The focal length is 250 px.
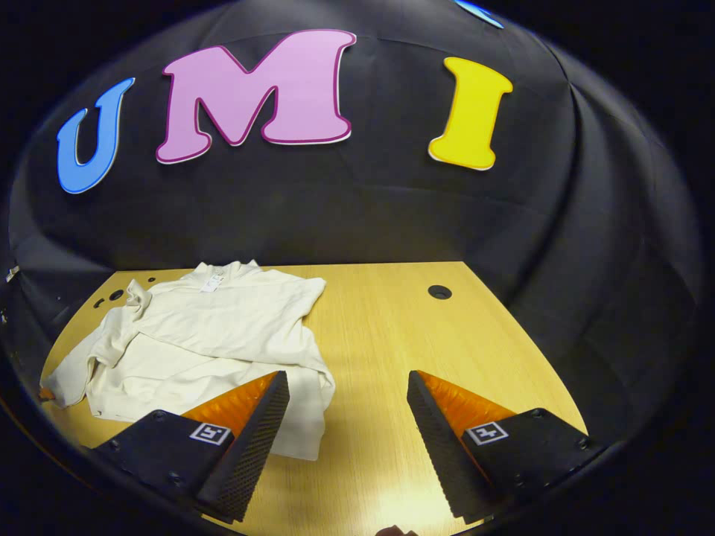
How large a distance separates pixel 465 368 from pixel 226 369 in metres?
0.37

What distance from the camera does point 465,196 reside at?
480mm

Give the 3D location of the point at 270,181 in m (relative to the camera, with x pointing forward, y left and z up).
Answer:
(0.395, 0.158, 0.184)

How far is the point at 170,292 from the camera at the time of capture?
1.386 feet

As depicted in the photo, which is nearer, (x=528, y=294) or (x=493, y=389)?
(x=493, y=389)

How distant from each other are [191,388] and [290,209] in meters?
0.41

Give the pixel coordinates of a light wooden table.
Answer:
(386, 335)

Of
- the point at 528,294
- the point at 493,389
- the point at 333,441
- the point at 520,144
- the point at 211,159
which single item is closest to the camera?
the point at 333,441

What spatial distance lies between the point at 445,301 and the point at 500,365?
196 mm

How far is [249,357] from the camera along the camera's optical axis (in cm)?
31.1

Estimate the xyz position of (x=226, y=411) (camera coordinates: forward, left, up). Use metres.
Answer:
(0.083, 0.063, -0.080)

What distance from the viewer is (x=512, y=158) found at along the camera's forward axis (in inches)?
16.44

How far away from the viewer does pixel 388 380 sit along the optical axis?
0.31 meters

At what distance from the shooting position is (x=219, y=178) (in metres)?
0.37

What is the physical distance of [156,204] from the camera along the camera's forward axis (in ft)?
1.19

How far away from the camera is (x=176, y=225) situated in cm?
41.9

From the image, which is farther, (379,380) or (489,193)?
(489,193)

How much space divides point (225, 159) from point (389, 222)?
367 mm
